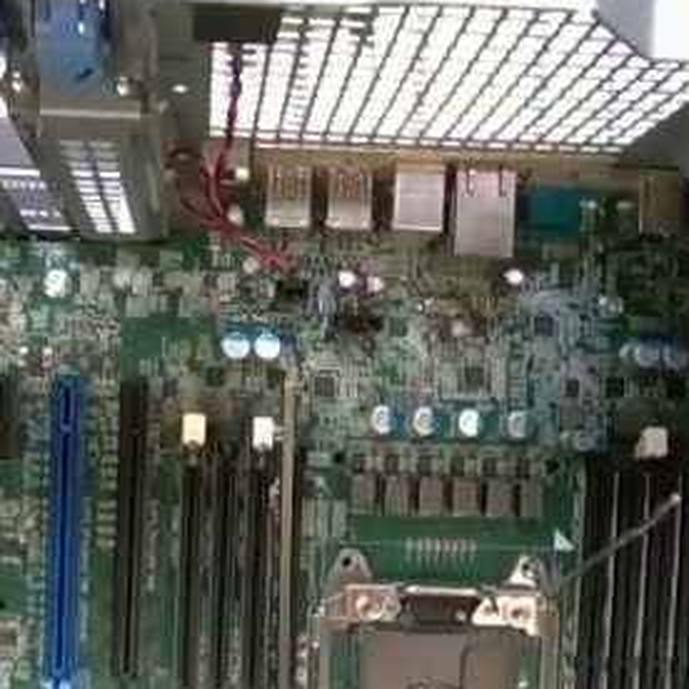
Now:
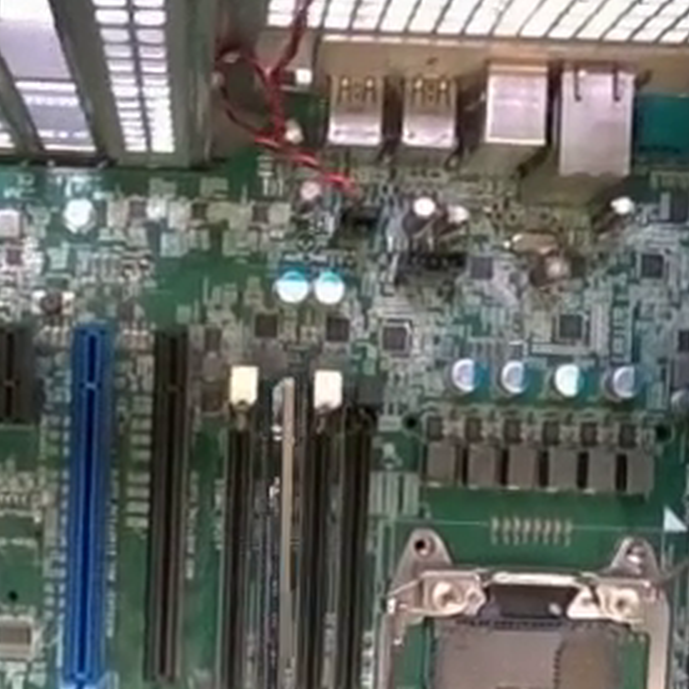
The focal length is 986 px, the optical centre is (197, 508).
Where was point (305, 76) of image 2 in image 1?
[243, 172]
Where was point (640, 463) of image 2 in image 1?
[533, 492]
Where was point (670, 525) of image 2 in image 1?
[559, 545]
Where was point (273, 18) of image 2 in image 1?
[213, 131]
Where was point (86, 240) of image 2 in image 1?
[62, 304]
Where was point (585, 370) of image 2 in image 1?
[485, 414]
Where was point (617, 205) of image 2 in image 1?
[510, 277]
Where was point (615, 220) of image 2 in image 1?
[510, 288]
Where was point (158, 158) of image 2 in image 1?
[123, 236]
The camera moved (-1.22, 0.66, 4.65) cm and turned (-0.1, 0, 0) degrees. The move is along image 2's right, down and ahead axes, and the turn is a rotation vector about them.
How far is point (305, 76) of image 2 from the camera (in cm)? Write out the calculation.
Same point in image 1: (243, 172)
Lens distortion: small
Corrected for the turn = (243, 172) rotated by (0.1, 0, 0) degrees = (243, 170)
Disparity in y = 170 − 76 = 94 px
Pixels from centre = 170 − 508 = -338 px
Depth = (focal length × move down − pixels from centre × move ahead) ÷ disparity = (986 × 0.66 − (-338) × 4.65) ÷ 94 = (650.76 − (-1571.7)) ÷ 94 = 2222.46 ÷ 94 = 23.6 cm
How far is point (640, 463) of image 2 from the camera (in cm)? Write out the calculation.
Same point in image 1: (533, 492)
Lens distortion: small
Corrected for the turn = (533, 492) rotated by (0.1, 0, 0) degrees = (533, 490)
Disparity in x = 533 − 640 = -107 px
Pixels from centre = 533 − 197 = 336 px
Depth = (focal length × move right − pixels from centre × move ahead) ÷ disparity = (986 × (-1.22) − 336 × 4.65) ÷ (-107) = (-1202.92 − 1562.4) ÷ (-107) = -2765.32 ÷ (-107) = 25.8 cm
